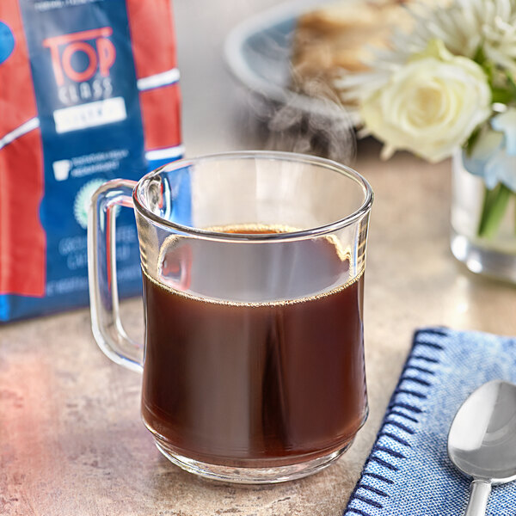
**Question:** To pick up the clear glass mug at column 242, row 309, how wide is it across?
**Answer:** around 0.11 m

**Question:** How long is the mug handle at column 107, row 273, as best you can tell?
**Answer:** around 0.07 m

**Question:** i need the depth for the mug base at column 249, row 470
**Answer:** around 0.44 m

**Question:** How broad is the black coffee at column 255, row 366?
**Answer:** around 0.08 m

